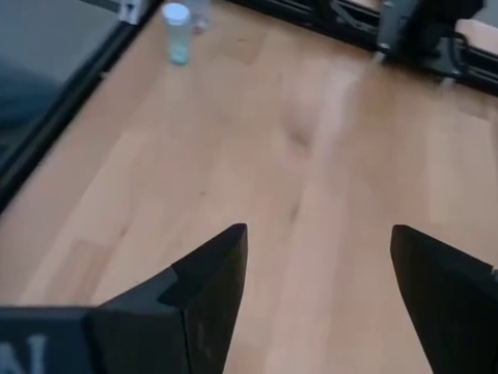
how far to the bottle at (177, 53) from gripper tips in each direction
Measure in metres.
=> left by 0.14 m; up by 0.06 m; forward by 0.31 m
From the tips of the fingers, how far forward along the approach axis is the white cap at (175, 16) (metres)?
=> 0.29 m
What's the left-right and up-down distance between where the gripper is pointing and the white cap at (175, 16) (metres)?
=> left by 0.13 m; up by 0.10 m
